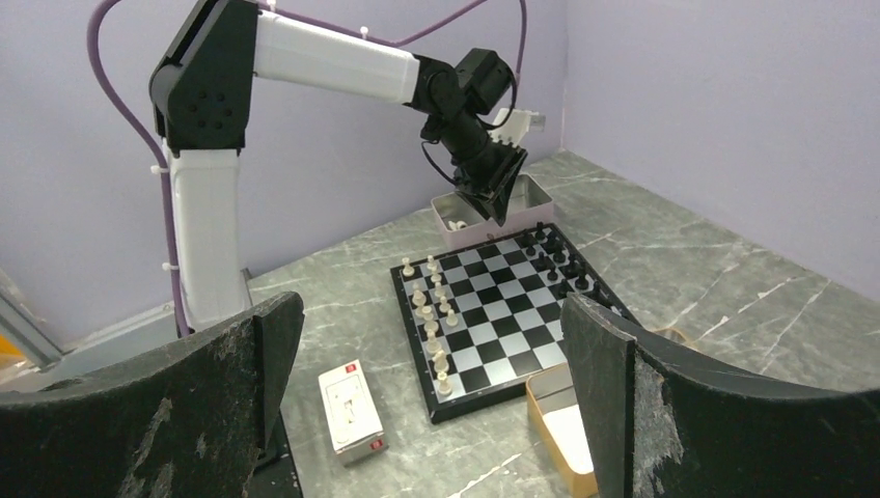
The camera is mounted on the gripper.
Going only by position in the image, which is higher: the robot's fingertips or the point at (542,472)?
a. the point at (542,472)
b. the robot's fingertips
b.

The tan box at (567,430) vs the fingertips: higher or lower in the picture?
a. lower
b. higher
a.

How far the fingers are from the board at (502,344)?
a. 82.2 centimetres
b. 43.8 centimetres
b.

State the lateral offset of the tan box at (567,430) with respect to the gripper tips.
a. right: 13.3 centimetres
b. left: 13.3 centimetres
a.

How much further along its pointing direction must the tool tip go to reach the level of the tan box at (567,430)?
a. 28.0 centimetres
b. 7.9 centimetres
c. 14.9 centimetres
b.

